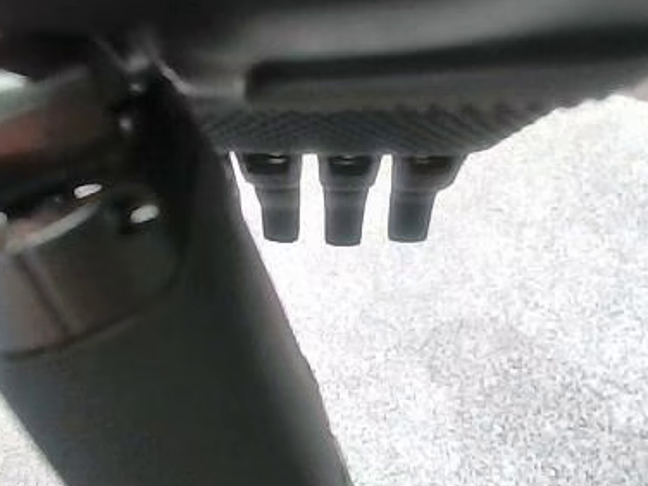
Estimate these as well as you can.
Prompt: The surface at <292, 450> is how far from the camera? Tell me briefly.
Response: The estimated depth of the surface at <292, 450> from the camera is 7.8 centimetres.

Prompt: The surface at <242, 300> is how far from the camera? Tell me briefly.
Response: The estimated depth of the surface at <242, 300> from the camera is 6.7 centimetres.

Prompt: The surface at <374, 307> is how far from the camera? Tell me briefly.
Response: The estimated depth of the surface at <374, 307> from the camera is 52.3 centimetres.

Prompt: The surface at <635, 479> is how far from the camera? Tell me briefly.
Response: The estimated depth of the surface at <635, 479> from the camera is 38.0 centimetres.

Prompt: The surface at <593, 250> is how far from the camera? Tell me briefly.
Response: The estimated depth of the surface at <593, 250> from the camera is 46.7 centimetres.

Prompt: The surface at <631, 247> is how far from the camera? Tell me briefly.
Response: The estimated depth of the surface at <631, 247> from the camera is 45.5 centimetres.

